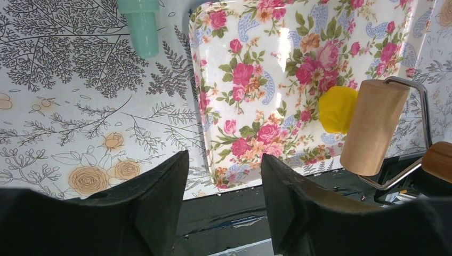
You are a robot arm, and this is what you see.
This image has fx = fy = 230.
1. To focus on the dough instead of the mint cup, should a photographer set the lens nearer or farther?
farther
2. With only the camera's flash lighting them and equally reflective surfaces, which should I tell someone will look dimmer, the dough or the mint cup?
the dough
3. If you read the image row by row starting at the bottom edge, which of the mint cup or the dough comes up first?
the dough
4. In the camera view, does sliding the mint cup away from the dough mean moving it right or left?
left
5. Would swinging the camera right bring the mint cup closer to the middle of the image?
no
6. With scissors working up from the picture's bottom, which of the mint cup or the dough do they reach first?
the dough
